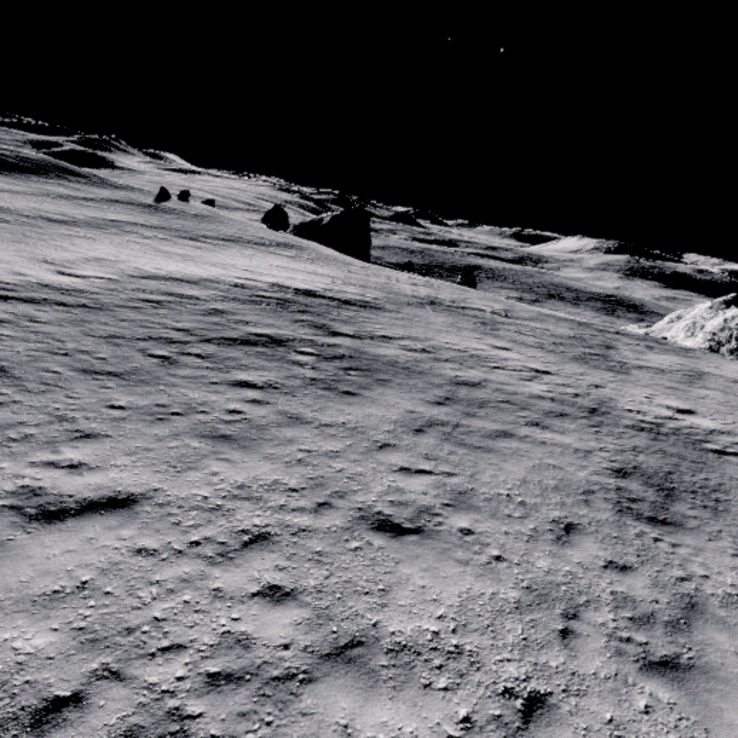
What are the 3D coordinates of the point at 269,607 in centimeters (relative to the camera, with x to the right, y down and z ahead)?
(-121, 296, 589)

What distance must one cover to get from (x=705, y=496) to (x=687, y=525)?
2.08m

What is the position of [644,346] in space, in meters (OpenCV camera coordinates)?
(18.17, -1.48, 28.86)

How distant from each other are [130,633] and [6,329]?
1079cm

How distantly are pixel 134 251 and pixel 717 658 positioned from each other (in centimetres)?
2878

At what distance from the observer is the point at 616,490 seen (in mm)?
10450

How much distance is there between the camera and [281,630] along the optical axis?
221 inches

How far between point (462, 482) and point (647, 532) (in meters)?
3.83

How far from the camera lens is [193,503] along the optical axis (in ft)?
24.6

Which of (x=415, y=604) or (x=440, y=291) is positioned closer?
(x=415, y=604)

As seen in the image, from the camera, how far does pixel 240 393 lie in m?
11.6

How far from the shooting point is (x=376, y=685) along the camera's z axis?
5155 millimetres

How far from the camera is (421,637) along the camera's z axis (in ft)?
19.1

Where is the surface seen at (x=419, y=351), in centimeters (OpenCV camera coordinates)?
(210, -75, 1837)

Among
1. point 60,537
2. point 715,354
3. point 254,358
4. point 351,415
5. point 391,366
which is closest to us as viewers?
point 60,537

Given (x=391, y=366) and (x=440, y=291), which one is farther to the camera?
(x=440, y=291)

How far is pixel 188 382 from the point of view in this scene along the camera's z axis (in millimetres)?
11655

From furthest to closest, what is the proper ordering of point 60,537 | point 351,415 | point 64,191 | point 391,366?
point 64,191 > point 391,366 > point 351,415 > point 60,537

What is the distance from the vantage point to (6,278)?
16.8m

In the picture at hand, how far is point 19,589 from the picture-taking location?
5587 millimetres

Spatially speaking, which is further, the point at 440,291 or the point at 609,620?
the point at 440,291

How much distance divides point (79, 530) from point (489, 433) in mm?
9103

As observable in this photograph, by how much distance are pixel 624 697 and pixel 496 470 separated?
510cm
